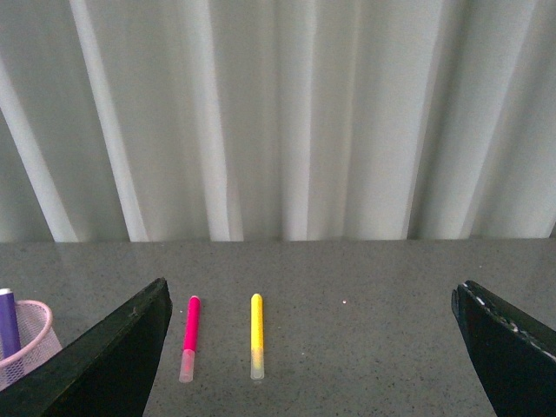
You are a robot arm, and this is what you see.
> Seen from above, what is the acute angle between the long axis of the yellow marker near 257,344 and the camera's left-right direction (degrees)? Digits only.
86
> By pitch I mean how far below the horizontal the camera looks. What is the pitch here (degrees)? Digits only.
27
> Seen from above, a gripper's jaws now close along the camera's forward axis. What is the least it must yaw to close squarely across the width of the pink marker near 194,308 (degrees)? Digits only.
84
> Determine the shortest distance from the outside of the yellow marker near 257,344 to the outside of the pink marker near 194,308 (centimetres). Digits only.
7
